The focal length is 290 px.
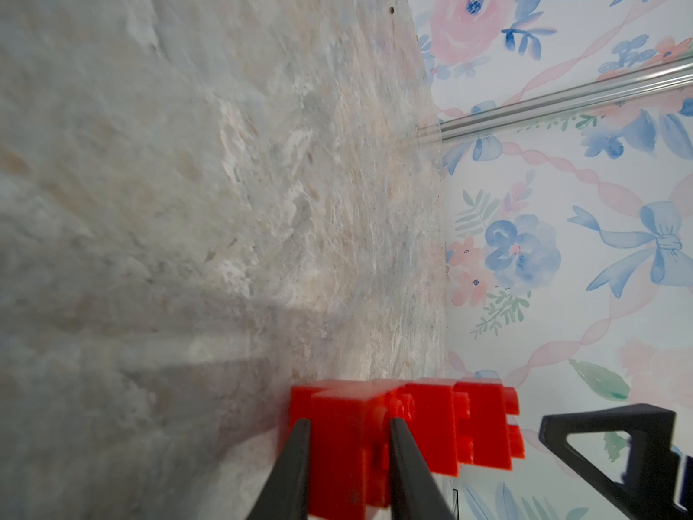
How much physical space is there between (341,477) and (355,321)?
0.106 metres

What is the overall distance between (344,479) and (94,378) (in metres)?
0.065

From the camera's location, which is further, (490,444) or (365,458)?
(490,444)

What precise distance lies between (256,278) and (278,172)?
0.044 metres

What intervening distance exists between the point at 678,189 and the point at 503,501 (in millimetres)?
620

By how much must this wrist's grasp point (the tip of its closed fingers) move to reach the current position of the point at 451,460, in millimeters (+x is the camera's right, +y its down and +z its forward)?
(40, 21, 17)

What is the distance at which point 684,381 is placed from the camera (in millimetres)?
467

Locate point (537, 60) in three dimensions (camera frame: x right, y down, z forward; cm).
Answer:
(34.7, -34.0, 53.1)

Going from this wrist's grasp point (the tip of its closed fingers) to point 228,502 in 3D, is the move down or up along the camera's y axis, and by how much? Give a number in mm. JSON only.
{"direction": "down", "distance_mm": 19}

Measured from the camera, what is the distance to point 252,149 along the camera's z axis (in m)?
0.111

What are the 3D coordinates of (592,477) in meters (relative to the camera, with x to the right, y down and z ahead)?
(0.145, 0.120, 0.168)

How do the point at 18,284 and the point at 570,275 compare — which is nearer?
the point at 18,284

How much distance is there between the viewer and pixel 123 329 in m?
0.068

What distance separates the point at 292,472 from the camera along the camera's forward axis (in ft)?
0.228

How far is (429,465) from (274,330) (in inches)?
3.13

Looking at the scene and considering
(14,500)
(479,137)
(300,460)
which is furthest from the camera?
(479,137)

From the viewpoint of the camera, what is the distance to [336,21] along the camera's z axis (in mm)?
187

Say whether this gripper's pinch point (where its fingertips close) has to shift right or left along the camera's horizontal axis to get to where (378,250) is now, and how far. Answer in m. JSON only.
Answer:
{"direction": "right", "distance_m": 0.025}

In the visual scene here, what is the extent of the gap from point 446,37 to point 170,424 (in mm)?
603

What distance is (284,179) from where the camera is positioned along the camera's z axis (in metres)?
0.128

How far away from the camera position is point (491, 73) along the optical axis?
0.559 metres

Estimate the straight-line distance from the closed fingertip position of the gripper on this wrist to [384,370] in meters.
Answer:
0.141

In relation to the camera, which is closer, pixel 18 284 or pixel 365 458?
pixel 18 284

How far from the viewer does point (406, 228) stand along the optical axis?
0.320 meters

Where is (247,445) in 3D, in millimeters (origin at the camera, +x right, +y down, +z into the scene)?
(-34, 59, 99)

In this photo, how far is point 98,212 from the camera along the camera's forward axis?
6.6cm

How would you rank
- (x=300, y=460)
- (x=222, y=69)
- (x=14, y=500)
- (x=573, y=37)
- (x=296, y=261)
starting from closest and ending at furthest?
(x=14, y=500)
(x=300, y=460)
(x=222, y=69)
(x=296, y=261)
(x=573, y=37)
